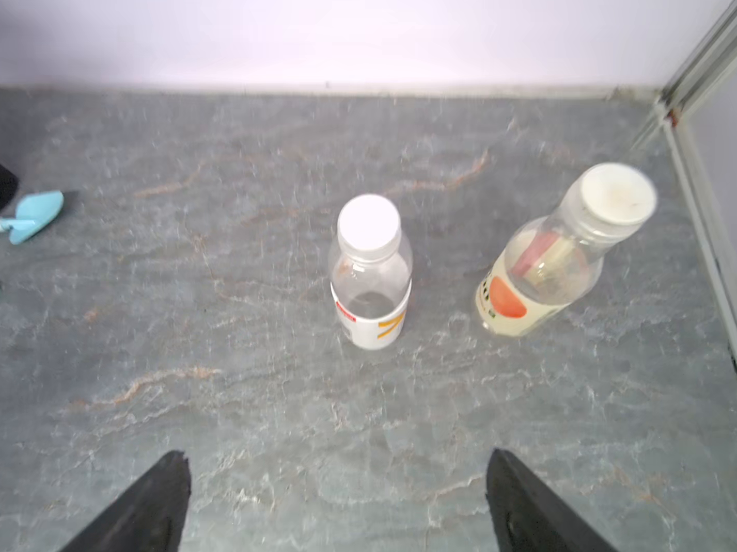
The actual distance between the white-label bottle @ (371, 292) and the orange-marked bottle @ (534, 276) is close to 123mm.
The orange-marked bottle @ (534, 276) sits 271mm from the camera.
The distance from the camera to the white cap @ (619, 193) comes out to 210mm.
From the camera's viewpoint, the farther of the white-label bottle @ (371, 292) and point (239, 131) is point (239, 131).
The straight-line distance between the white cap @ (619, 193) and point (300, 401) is 302mm.
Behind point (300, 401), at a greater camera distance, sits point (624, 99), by 171mm.
